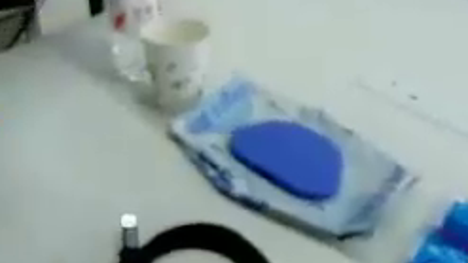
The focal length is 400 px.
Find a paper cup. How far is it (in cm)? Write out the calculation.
Location: (182, 65)
Edges: (146, 64), (207, 64)
Size in pixels = 207 - 146 = 61 px
Actual size: about 6.1 cm
Depth = focal length * actual size / size in pixels = 400 * 6.1 / 61 = 40.0 cm
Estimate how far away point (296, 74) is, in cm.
49.3
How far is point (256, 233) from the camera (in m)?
0.292
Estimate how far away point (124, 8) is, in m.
0.406
